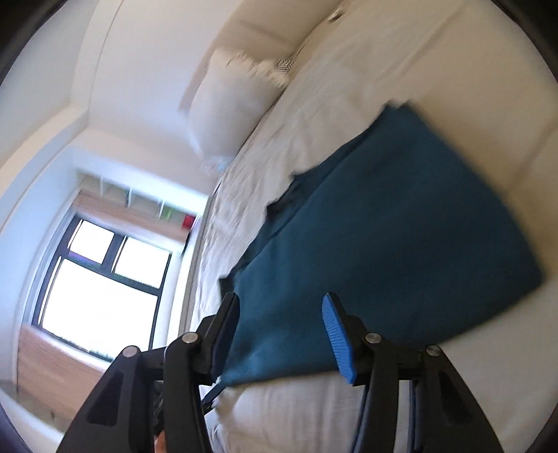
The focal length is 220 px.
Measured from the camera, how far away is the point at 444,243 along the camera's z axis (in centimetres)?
11.6

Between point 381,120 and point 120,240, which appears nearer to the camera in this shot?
point 381,120

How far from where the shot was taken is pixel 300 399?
0.19 m

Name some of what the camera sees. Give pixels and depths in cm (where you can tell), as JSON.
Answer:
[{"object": "garment", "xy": [401, 227], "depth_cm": 14.9}, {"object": "pillow", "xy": [230, 115], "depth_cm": 94.8}, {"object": "window", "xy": [105, 279]}]

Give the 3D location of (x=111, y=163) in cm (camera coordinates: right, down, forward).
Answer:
(-169.4, -80.1, 157.6)

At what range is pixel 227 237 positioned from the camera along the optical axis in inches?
26.19

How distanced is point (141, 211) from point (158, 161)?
68.8 centimetres

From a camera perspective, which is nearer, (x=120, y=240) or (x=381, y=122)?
(x=381, y=122)

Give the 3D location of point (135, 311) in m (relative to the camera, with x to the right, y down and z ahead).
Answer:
(-1.538, 0.733, 1.845)

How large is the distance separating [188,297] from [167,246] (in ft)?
3.83

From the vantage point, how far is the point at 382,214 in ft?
0.56

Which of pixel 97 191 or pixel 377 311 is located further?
pixel 97 191

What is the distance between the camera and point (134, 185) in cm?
183.3

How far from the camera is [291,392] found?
0.662 ft

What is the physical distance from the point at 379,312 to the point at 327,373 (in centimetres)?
9.0

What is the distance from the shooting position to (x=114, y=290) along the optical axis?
179.9 centimetres

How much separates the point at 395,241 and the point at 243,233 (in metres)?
0.43

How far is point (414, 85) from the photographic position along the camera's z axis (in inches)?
7.33
